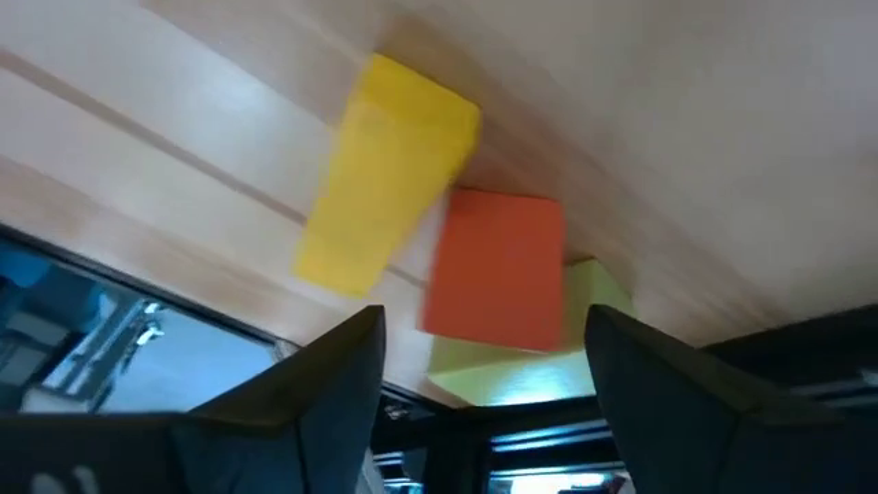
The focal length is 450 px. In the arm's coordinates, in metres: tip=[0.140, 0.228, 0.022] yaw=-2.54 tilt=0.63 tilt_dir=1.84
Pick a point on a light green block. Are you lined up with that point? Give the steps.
Light green block: at (601, 294)
Where the gripper would land if lowered vertically: (486, 326)
Error right in the picture ≈ 0.033 m
Error up in the picture ≈ -0.016 m (measured in the arm's xy plane; from this camera angle, the point appears above the landing spot)
Picture right, in the arm's axes = (cos(yaw), sin(yaw)) = (cos(-2.54), sin(-2.54)) = (-0.824, -0.566)
Picture up, in the arm's axes = (-sin(yaw), cos(yaw)) = (0.566, -0.824)
Move = error right × picture right + error up × picture up = 0.033 × (-0.824, -0.566) + (-0.016) × (0.566, -0.824) = (-0.036, -0.005) m
Goal = tip + move = (0.140, 0.228) + (-0.036, -0.005) = (0.104, 0.223) m
Distance to move = √((-0.036)² + (-0.005)²) = 0.036 m
Lined up (within 0.02 m)? 0.036 ≥ 0.02, so no
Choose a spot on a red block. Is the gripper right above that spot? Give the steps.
Red block: at (497, 269)
Where the gripper would land if lowered vertically: (486, 326)
Error right in the picture ≈ 0.000 m
Error up in the picture ≈ 0.007 m
Picture right, in the arm's axes = (cos(yaw), sin(yaw)) = (cos(-2.54), sin(-2.54)) = (-0.824, -0.566)
Picture up, in the arm's axes = (-sin(yaw), cos(yaw)) = (0.566, -0.824)
Move = error right × picture right + error up × picture up = 0.000 × (-0.824, -0.566) + 0.007 × (0.566, -0.824) = (0.004, -0.006) m
Goal = tip + move = (0.140, 0.228) + (0.004, -0.006) = (0.144, 0.222) m
Distance to move = √(0.004² + (-0.006)²) = 0.007 m
Lined up (within 0.02 m)? 0.007 < 0.02, so yes
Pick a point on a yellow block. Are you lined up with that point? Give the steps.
Yellow block: at (387, 173)
Where the gripper would land if lowered vertically: (486, 326)
Error right in the picture ≈ -0.028 m
Error up in the picture ≈ 0.029 m
Picture right, in the arm's axes = (cos(yaw), sin(yaw)) = (cos(-2.54), sin(-2.54)) = (-0.824, -0.566)
Picture up, in the arm's axes = (-sin(yaw), cos(yaw)) = (0.566, -0.824)
Move = error right × picture right + error up × picture up = -0.028 × (-0.824, -0.566) + 0.029 × (0.566, -0.824) = (0.039, -0.008) m
Goal = tip + move = (0.140, 0.228) + (0.039, -0.008) = (0.179, 0.220) m
Distance to move = √(0.039² + (-0.008)²) = 0.040 m
Lined up (within 0.02 m)? 0.040 ≥ 0.02, so no
